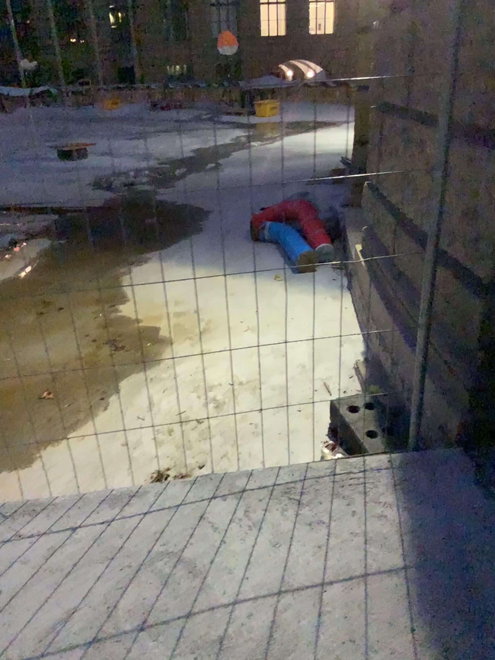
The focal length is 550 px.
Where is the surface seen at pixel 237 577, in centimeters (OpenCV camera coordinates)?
(-3, 78, 167)

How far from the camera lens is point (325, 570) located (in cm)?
167

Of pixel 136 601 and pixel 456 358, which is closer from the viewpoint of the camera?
pixel 136 601

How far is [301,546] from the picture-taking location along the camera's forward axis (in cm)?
176

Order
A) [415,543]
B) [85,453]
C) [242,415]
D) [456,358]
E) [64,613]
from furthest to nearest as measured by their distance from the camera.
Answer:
[242,415], [85,453], [456,358], [415,543], [64,613]

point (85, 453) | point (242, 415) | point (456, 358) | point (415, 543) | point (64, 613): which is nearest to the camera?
point (64, 613)

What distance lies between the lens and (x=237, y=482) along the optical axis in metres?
2.06

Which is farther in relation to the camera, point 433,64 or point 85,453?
point 85,453

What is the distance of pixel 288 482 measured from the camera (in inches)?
80.4

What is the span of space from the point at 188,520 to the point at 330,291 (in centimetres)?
282

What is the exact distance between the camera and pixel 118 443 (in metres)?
2.62

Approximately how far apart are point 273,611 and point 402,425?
1331 mm

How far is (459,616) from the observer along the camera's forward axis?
1514mm

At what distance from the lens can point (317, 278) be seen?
183 inches

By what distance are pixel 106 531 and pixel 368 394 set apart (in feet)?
4.52

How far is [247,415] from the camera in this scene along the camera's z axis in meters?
2.79

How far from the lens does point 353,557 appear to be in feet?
5.62

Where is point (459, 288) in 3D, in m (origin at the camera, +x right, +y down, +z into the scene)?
(0.87, -0.14, 2.24)

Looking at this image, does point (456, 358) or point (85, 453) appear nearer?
point (456, 358)

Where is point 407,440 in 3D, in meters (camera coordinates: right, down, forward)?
(0.74, 0.54, 2.51)

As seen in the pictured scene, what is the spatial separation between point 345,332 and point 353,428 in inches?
57.3

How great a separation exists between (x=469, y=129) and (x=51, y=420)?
248 centimetres

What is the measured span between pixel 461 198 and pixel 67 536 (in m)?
1.93
